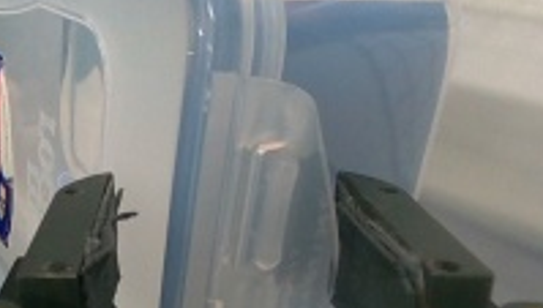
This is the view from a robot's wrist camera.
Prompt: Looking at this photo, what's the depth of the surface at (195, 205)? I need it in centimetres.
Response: Its depth is about 8.9 cm.

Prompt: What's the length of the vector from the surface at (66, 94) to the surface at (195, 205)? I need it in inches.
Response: They're about 2.9 in apart.

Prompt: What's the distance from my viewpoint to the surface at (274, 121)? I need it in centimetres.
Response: Its depth is about 9.2 cm.

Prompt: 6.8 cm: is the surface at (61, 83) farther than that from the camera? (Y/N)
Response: Y

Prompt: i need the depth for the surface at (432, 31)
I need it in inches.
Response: It's 4.8 in away.

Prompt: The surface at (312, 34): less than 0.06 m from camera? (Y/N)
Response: N

